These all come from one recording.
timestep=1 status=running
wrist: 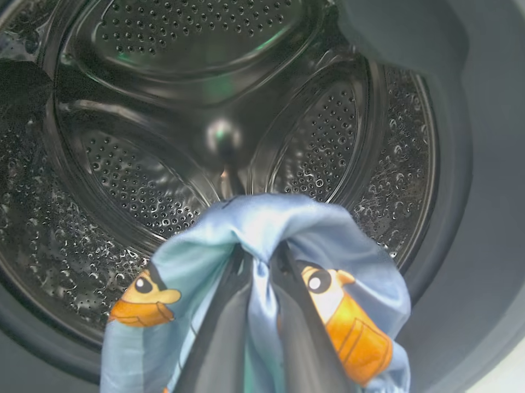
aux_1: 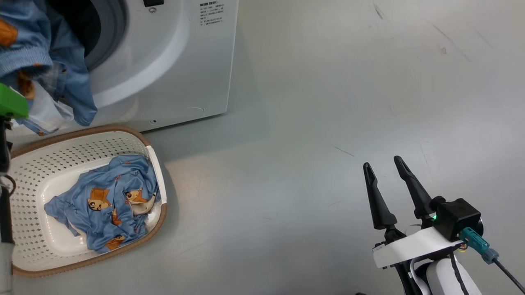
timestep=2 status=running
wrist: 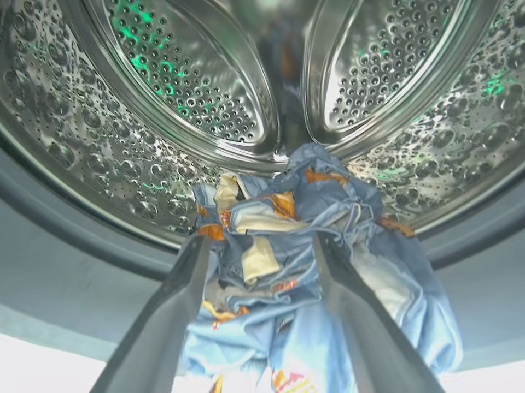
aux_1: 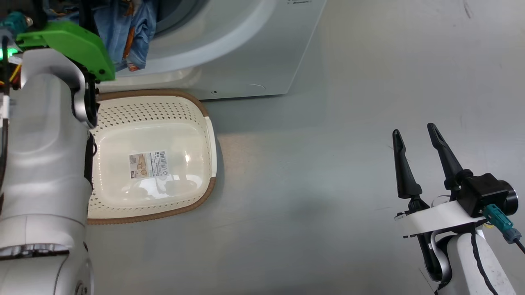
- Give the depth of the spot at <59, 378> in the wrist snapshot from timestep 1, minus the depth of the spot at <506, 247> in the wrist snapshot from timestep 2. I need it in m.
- 0.046 meters
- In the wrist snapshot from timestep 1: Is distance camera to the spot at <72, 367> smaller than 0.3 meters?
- Yes
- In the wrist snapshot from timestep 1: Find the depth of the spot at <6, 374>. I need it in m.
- ~0.154 meters
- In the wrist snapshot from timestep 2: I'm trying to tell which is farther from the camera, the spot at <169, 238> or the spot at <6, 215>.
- The spot at <169, 238>
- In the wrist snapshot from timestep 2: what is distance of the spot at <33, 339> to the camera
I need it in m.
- ~0.139 meters
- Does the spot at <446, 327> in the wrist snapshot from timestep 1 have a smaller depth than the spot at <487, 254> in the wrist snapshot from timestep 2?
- No
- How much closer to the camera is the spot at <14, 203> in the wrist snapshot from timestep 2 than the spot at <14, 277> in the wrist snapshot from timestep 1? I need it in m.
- 0.049 meters
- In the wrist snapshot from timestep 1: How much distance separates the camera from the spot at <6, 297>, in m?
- ~0.187 meters
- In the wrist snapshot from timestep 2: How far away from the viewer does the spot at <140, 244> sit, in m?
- ~0.204 meters
